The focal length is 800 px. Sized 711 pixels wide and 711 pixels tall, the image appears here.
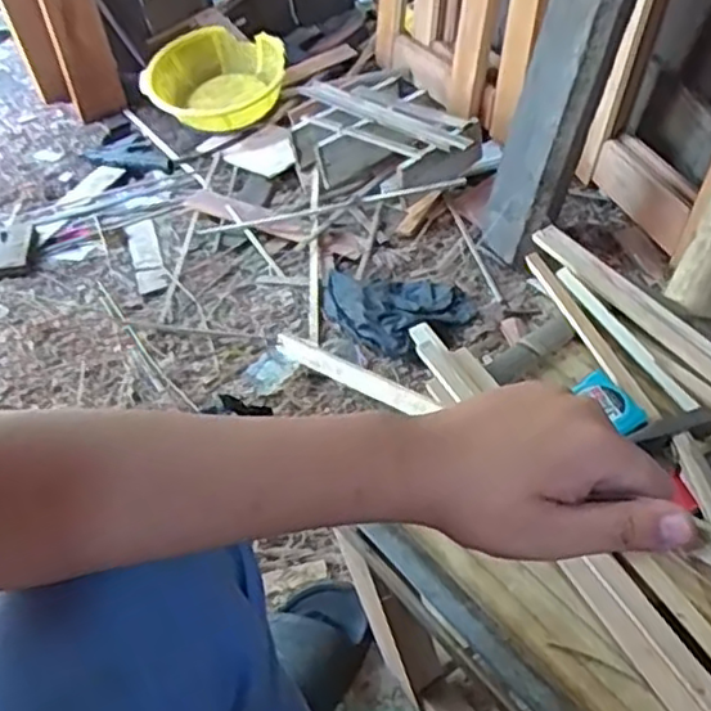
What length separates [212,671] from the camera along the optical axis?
1.381ft

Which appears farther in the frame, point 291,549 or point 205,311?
point 205,311

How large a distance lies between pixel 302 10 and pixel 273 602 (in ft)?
5.915

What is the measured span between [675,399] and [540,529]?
32.4cm

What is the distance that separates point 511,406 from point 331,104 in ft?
4.349

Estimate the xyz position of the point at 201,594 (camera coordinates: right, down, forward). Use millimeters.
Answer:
(-77, 123, 420)

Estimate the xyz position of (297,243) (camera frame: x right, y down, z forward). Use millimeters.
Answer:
(-95, -200, 1436)

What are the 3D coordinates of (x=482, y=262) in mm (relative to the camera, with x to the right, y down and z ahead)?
(224, -159, 1348)

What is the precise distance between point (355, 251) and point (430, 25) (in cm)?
67.9

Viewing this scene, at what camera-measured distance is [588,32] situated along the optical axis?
3.602ft

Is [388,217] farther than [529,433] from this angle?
Yes

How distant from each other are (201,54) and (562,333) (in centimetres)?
144.6

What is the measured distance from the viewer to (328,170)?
5.095 feet

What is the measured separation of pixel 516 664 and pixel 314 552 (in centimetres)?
55.8

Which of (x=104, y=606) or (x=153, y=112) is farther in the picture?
(x=153, y=112)

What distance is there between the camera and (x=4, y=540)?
1.177 feet

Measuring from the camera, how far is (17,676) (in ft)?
1.304

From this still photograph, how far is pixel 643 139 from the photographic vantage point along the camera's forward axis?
4.622 feet

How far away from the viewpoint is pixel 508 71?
1.541 metres

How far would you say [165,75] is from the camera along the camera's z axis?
1766 mm

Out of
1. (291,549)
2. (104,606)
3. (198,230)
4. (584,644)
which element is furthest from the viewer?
(198,230)

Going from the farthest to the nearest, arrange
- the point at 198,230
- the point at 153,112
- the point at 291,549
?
the point at 153,112, the point at 198,230, the point at 291,549

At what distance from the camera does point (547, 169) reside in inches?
47.59
